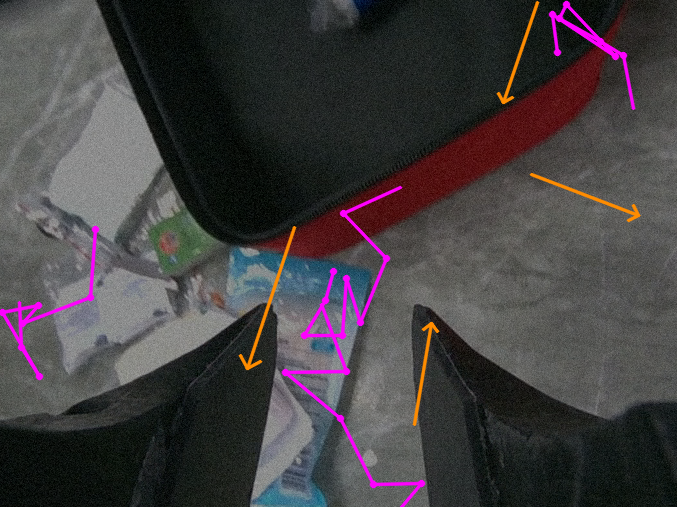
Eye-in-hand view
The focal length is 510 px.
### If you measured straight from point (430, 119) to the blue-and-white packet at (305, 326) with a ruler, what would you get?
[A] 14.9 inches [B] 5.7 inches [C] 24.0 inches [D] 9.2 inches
[B] 5.7 inches

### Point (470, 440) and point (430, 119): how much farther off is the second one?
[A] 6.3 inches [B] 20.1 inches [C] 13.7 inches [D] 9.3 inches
[D] 9.3 inches

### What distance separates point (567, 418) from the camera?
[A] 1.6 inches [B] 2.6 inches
[B] 2.6 inches

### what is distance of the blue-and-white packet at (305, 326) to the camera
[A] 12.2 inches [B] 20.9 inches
[A] 12.2 inches

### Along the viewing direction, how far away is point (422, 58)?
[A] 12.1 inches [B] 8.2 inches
[A] 12.1 inches

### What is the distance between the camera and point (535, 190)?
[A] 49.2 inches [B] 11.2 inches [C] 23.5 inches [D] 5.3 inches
[B] 11.2 inches

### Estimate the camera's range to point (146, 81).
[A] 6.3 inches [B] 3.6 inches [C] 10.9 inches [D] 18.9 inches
[C] 10.9 inches

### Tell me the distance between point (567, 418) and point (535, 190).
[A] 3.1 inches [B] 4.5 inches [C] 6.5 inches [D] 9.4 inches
[D] 9.4 inches

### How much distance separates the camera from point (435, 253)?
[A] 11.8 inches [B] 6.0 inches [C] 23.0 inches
[A] 11.8 inches

